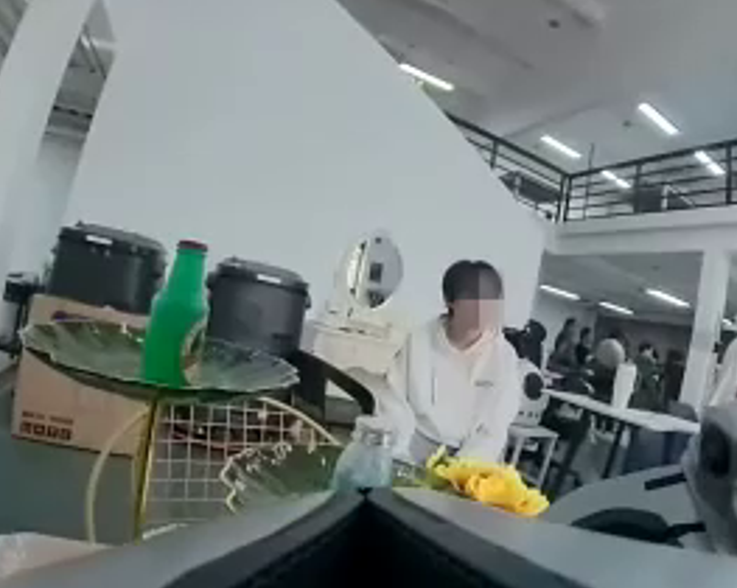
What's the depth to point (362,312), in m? Close to 3.162 meters.
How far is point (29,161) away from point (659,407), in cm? It comes to 356.1 centimeters.
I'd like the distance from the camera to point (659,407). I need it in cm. I'd say 207.3 centimeters.
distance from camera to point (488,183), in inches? Approximately 145.5 inches.
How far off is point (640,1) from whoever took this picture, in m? The depth is 4.965 meters.
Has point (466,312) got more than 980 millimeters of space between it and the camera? Yes
